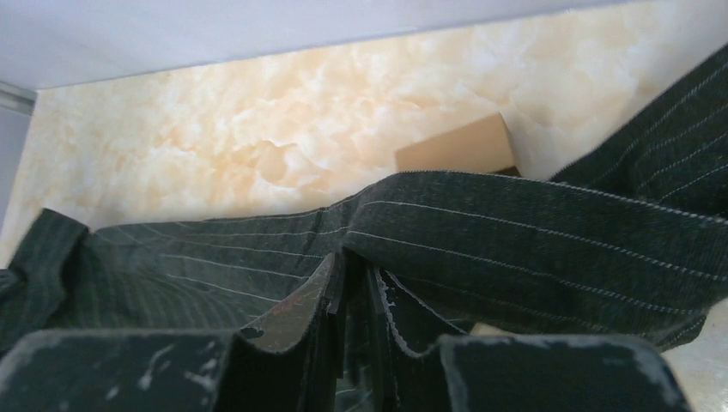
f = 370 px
1. What distance is point (x=87, y=299) from the camera at? In centimetres, please. Leave out the unit.
28.6
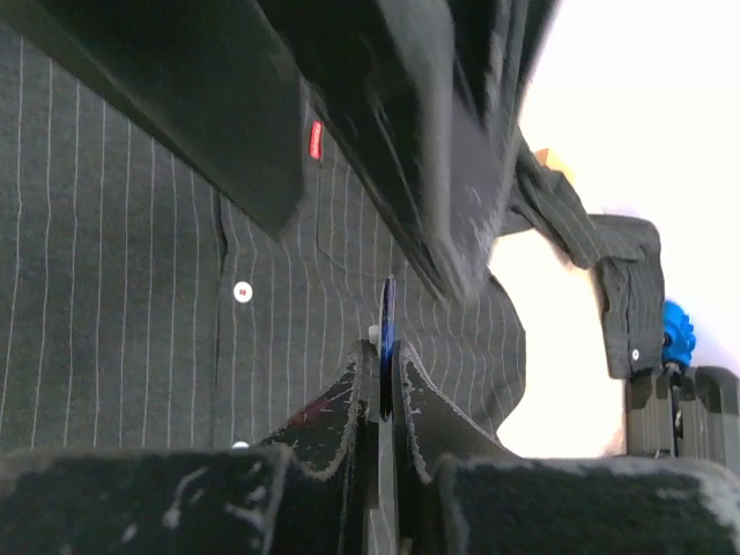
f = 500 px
2. What distance is point (x=148, y=186) from the camera at? In centimetres, please. Leave out the unit.
27.4
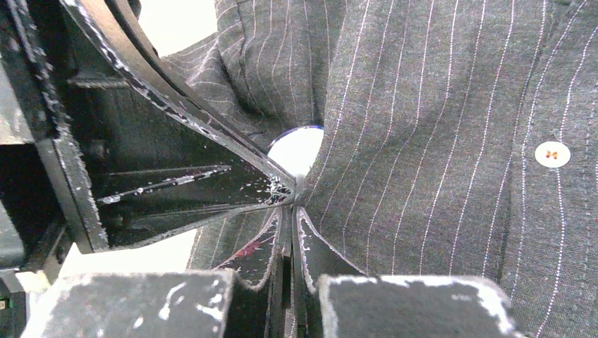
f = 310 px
3. What distance is point (x=427, y=246) from the camera at? In centimetres, please. Leave out the unit.
14.9
